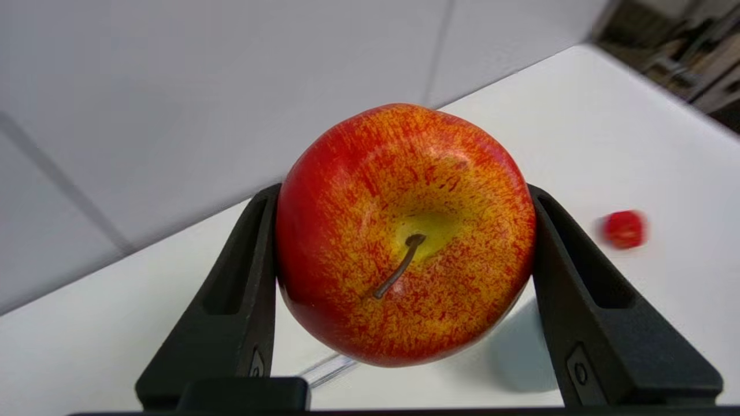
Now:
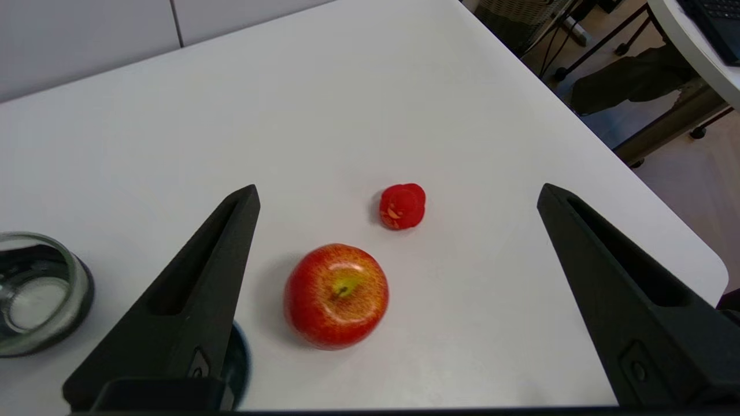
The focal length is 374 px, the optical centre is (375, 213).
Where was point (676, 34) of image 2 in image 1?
out of view
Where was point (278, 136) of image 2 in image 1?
hidden
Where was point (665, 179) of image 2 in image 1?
out of view
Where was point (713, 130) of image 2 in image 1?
out of view
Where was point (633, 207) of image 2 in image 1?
out of view
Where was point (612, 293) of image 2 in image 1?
on the gripper
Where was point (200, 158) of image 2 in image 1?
hidden
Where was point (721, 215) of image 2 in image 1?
out of view
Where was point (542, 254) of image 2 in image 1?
out of view
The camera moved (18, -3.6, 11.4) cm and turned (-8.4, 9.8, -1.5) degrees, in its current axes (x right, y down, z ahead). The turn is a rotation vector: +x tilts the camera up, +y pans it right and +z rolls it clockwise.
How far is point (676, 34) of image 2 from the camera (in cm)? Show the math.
Same point in image 1: out of view, so can't triangulate
Depth ≈ 72.8 cm
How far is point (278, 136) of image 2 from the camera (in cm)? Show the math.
Same point in image 1: hidden, so can't triangulate
Depth ≈ 39.7 cm
